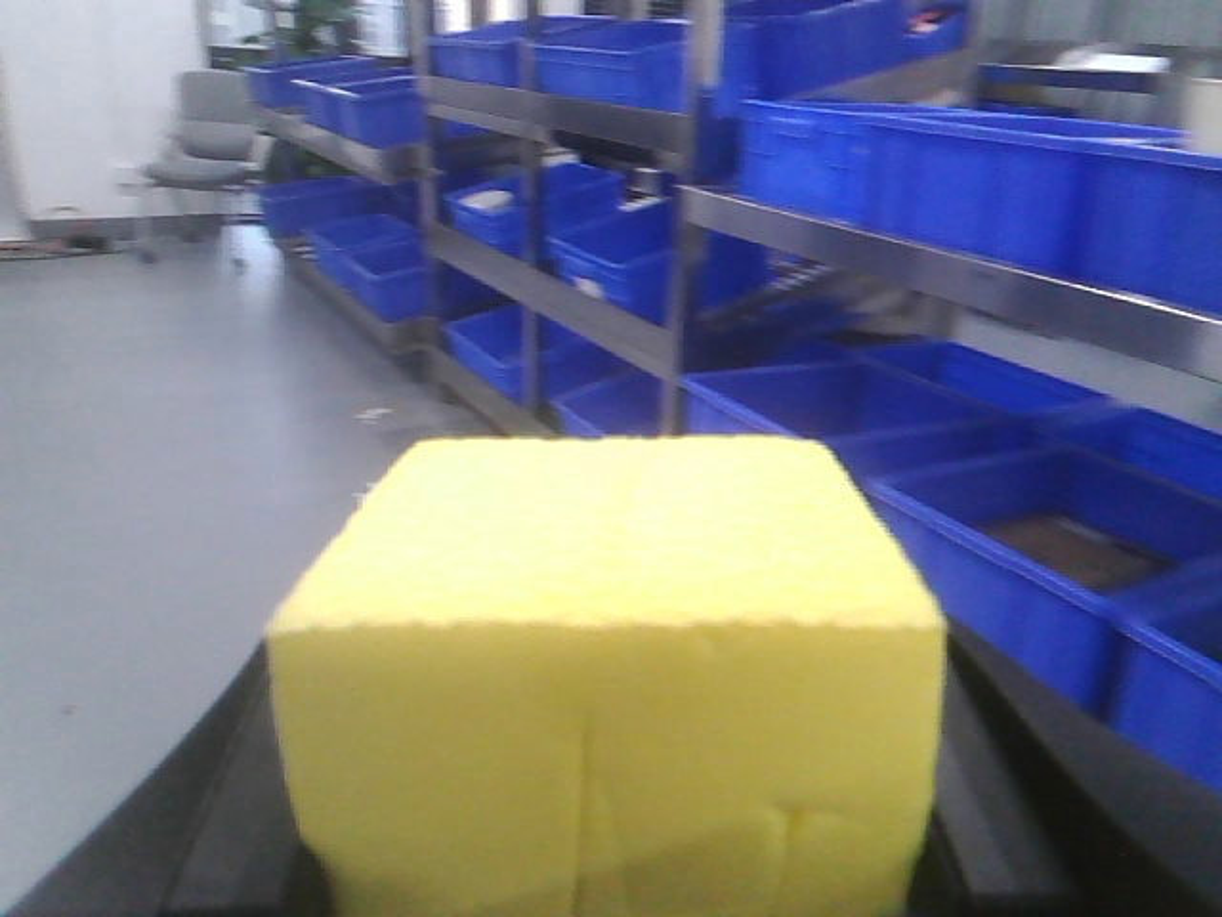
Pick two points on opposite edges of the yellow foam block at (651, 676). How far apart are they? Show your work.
True size ≈ 5.5 cm
Endpoints: (270, 676), (944, 676)
Apparent size = 944 - 270 = 674 px
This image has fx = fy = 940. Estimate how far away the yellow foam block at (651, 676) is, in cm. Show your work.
Depth = focal length * true size / apparent size = 940 * 5.5 / 674 = 7.7 cm
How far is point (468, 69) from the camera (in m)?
2.32
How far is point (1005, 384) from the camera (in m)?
1.82
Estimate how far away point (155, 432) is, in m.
2.59
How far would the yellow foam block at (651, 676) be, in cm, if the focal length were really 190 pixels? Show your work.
Depth = focal length * true size / apparent size = 190 * 5.5 / 674 = 1.6 cm
